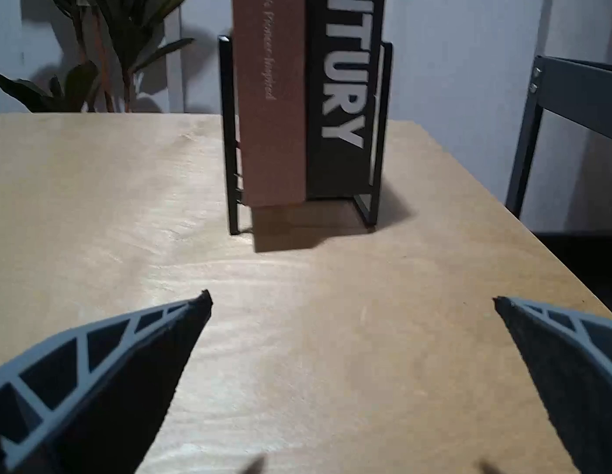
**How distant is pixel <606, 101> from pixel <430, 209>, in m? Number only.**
0.200

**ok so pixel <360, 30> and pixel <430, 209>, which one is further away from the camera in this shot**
pixel <430, 209>

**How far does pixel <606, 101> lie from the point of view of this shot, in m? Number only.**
0.343

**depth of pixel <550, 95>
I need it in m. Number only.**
0.437

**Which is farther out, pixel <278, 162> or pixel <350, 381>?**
pixel <278, 162>

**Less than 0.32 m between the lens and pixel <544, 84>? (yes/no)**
no

